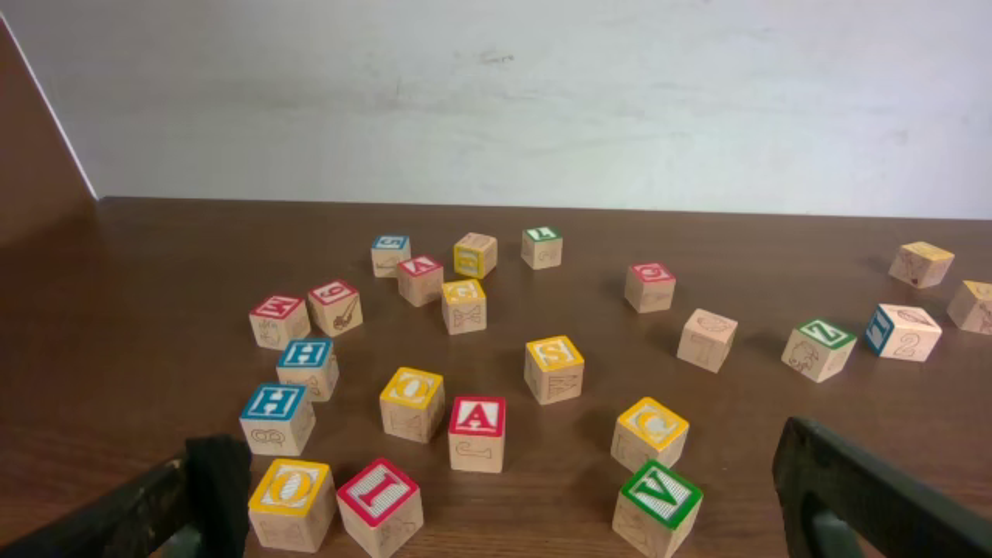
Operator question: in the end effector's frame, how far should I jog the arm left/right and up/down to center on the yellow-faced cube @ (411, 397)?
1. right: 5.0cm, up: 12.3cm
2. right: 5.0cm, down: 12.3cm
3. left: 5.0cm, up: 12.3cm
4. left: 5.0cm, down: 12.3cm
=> 4.
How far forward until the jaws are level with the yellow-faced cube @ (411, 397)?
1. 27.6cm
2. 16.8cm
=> 2.
